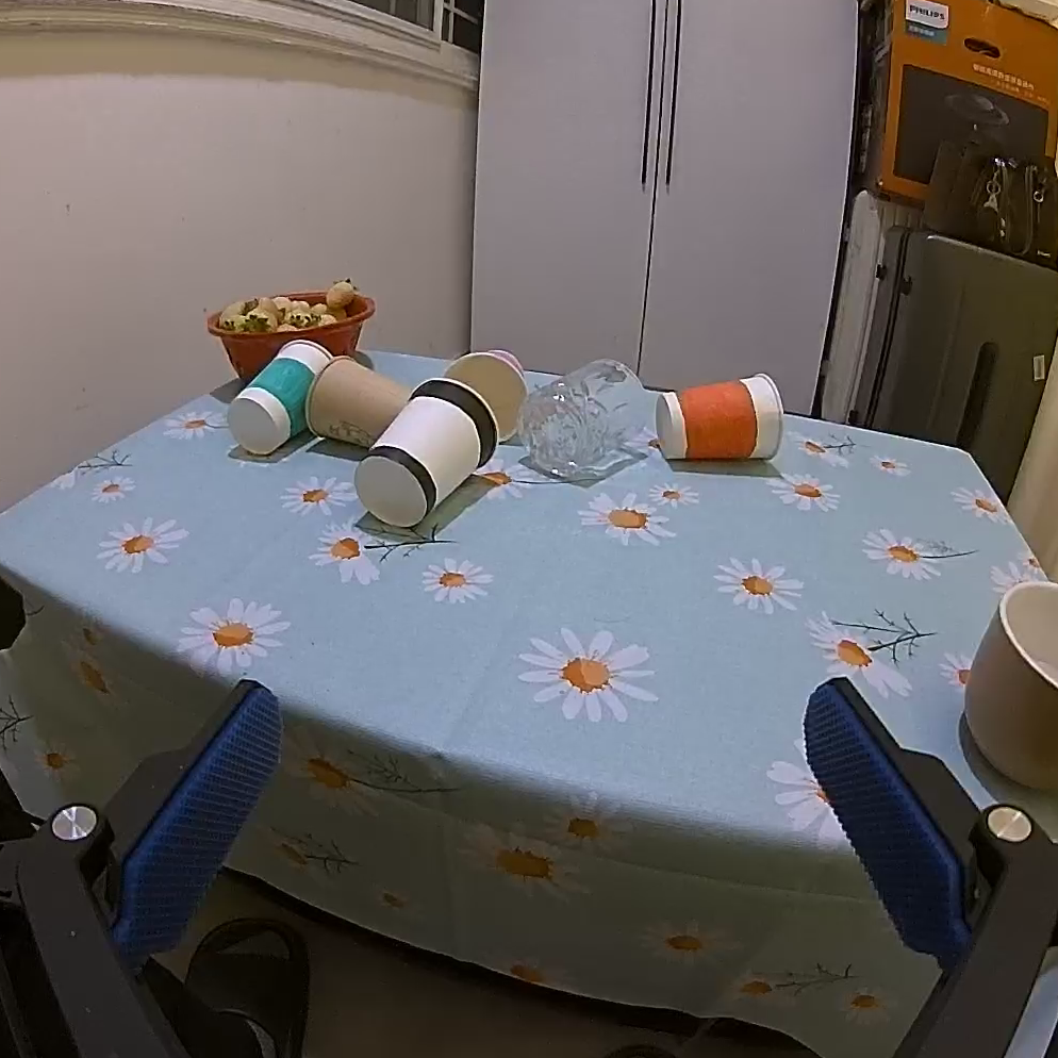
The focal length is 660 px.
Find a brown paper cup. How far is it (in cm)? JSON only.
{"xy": [353, 403], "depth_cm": 49.2}
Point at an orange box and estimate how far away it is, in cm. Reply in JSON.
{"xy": [962, 67], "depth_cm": 93.8}
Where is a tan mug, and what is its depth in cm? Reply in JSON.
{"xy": [1027, 715], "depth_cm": 21.5}
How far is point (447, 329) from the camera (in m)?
1.82
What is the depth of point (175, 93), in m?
0.70
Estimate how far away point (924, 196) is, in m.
1.12
